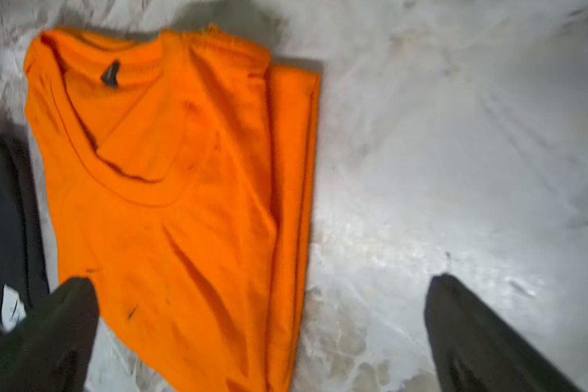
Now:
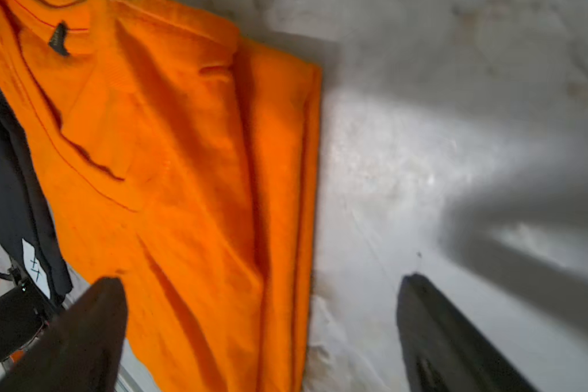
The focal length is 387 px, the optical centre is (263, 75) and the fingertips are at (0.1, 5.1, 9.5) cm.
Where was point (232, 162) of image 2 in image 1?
[262, 138]
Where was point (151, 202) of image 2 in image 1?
[189, 186]
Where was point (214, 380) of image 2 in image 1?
[231, 332]
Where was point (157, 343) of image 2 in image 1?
[170, 333]
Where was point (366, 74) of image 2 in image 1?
[346, 76]
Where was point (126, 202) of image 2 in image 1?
[155, 200]
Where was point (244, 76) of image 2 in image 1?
[271, 83]
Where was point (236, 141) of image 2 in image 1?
[265, 124]
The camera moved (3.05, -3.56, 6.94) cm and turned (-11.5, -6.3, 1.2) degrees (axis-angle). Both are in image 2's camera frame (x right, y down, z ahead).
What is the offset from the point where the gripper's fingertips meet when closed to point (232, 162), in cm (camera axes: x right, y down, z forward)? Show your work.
Match in image 1: (262, 138)
Lens distortion: small
With the camera's turn undone = (262, 138) rotated by (11.5, 6.3, -1.2) degrees = (305, 59)
Disparity in y = 59 - 162 = -103 px
Pixels from centre = 59 - 75 = -16 px
Depth = (focal length * move down - pixels from centre * move ahead) / disparity = (387 * (-3.56) - (-16) * 6.94) / (-103) = (-1377.72 - (-111.04)) / (-103) = -1266.68 / (-103) = 12.3 cm
Right of the camera: about -1.0 cm
Down from the camera: about 2.6 cm
Offset = (right, down, depth) - fingertips = (-1.0, 2.6, 12.3) - (0.1, 5.1, 9.5) = (-1.1, -2.5, 2.8) cm
Between the fingers? no
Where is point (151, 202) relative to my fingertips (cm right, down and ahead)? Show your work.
Match in image 1: (189, 186)
Lens distortion: small
With the camera's turn undone = (189, 186) rotated by (11.5, 6.3, -1.2) degrees = (236, 105)
Disparity in y = 105 - 202 = -97 px
Pixels from centre = 105 - 75 = 30 px
Depth = (focal length * move down - pixels from centre * move ahead) / disparity = (387 * (-3.56) - 30 * 6.94) / (-97) = (-1377.72 - 208.2) / (-97) = -1585.92 / (-97) = 16.3 cm
Right of the camera: about -4.8 cm
Down from the camera: about 5.0 cm
Offset = (right, down, depth) - fingertips = (-4.8, 5.0, 16.3) - (0.1, 5.1, 9.5) = (-4.9, -0.1, 6.8) cm
Between the fingers? no
